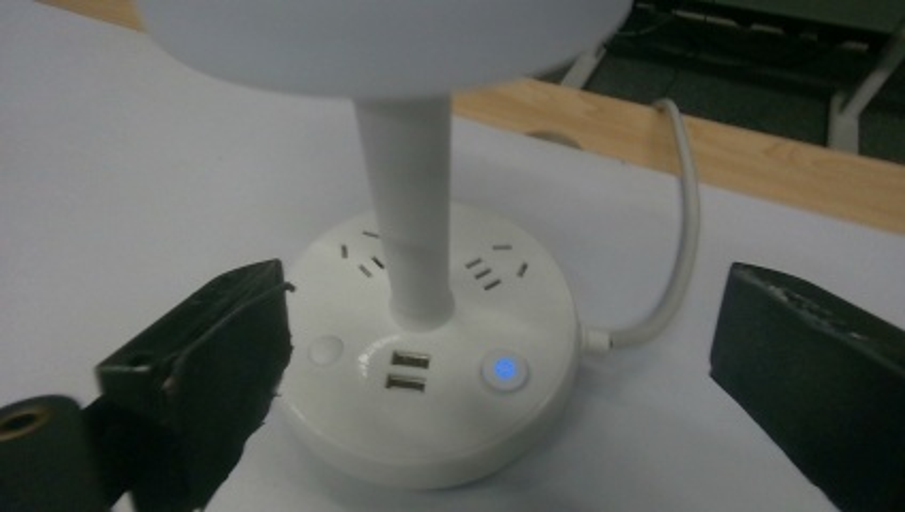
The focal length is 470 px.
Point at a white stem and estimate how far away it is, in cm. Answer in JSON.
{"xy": [404, 124], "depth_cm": 10.5}
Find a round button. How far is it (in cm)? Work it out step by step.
Location: (504, 365)
Endpoints: (481, 371), (528, 371)
Span in the image = 528 - 481 = 47 px
True span ≈ 1.6 cm
Distance = focal length · true span / span in the image = 470 · 1.6 / 47 = 16.0 cm
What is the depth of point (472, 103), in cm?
35.1
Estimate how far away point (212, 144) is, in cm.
28.7
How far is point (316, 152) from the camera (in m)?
0.28
